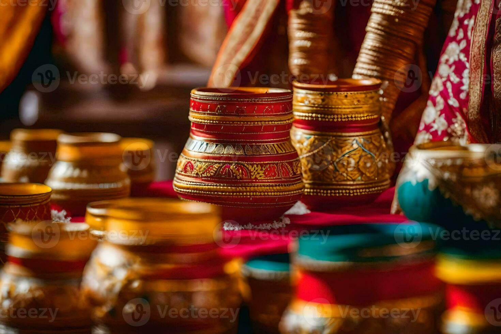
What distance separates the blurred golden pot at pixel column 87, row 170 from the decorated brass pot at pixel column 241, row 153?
about 23 centimeters

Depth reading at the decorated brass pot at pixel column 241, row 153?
about 131 centimeters

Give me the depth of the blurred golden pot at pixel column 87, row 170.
about 142 centimeters

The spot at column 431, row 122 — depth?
about 158 centimeters

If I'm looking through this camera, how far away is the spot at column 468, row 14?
about 159 centimeters

